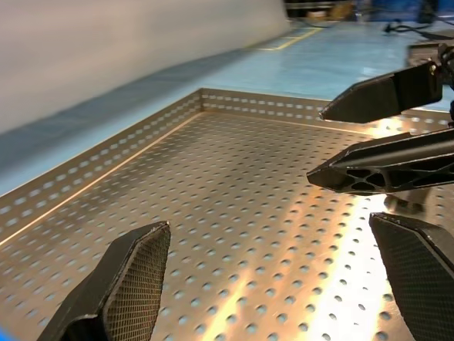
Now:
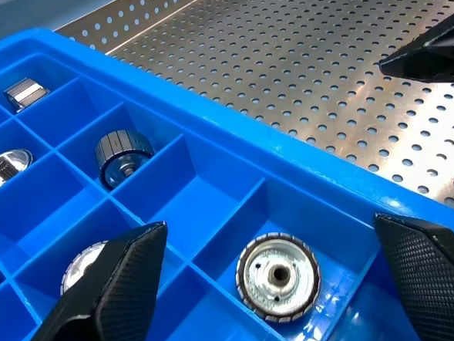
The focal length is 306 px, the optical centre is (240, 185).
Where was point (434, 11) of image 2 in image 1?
hidden
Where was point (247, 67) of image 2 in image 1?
hidden
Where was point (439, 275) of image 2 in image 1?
on the gripper
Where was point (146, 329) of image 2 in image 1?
on the gripper
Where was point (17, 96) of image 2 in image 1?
out of view
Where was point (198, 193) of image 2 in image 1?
out of view
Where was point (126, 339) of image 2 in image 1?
on the gripper
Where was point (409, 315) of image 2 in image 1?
on the gripper
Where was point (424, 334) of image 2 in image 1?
on the gripper
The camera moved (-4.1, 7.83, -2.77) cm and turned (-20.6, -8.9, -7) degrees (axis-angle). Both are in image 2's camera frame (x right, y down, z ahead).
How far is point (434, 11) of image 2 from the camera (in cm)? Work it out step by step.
In image 1: hidden, so can't triangulate
Depth ≈ 32.2 cm
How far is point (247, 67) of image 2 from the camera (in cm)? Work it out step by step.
In image 1: hidden, so can't triangulate
Depth ≈ 30.3 cm
